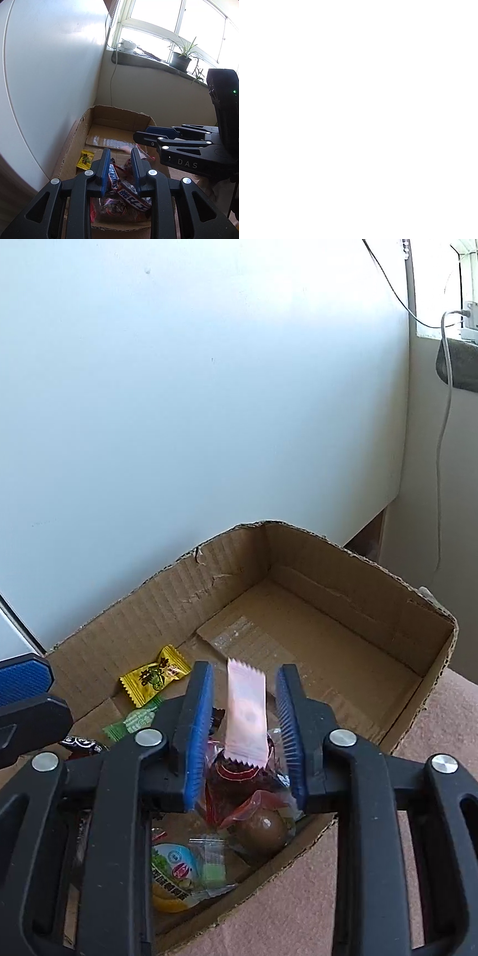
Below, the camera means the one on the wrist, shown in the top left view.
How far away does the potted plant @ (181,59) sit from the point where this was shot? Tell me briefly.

Roughly 57 cm.

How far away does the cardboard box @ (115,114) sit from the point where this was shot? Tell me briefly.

Roughly 29 cm.

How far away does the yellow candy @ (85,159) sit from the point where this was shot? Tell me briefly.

Roughly 21 cm.

